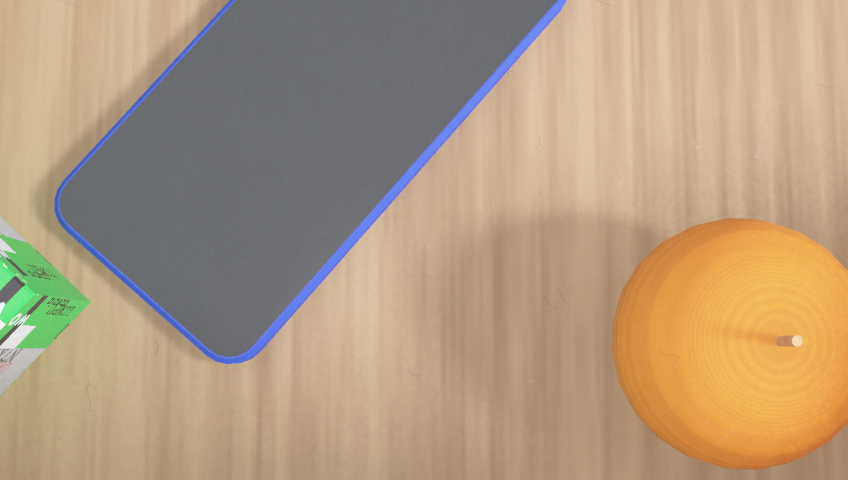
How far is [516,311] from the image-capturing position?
0.290 m

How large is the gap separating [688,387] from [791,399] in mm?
23

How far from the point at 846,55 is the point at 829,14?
14mm

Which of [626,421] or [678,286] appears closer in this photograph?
[678,286]

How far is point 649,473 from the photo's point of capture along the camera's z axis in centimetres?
28.5

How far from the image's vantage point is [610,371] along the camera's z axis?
0.288 meters

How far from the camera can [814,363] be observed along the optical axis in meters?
0.230

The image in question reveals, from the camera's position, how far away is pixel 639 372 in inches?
9.68

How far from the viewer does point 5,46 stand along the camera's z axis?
0.974 feet

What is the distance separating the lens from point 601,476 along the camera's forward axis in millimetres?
285

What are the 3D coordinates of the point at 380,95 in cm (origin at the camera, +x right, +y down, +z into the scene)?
(-1.3, -4.2, 28.8)

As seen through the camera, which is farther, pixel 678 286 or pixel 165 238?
pixel 165 238

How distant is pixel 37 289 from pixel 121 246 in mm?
35

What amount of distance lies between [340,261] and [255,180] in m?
0.034

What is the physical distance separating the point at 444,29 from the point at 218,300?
10.3cm

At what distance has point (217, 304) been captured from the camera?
0.921ft

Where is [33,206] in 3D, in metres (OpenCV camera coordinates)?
(-0.116, -0.010, 0.292)

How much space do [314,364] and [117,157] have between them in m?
0.083

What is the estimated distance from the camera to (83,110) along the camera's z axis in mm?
295

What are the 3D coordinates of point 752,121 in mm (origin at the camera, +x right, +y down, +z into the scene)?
(99, -36, 297)
